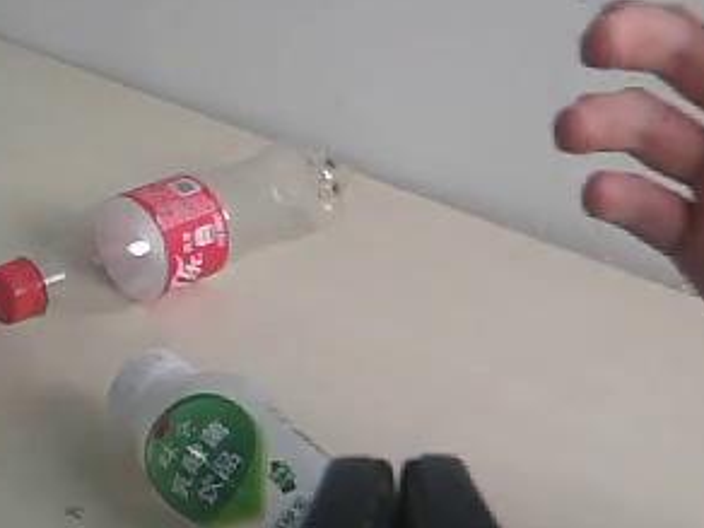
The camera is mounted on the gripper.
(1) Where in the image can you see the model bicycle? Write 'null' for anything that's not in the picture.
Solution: null
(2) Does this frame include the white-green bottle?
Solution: yes
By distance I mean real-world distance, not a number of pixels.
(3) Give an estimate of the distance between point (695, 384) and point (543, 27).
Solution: 0.233 m
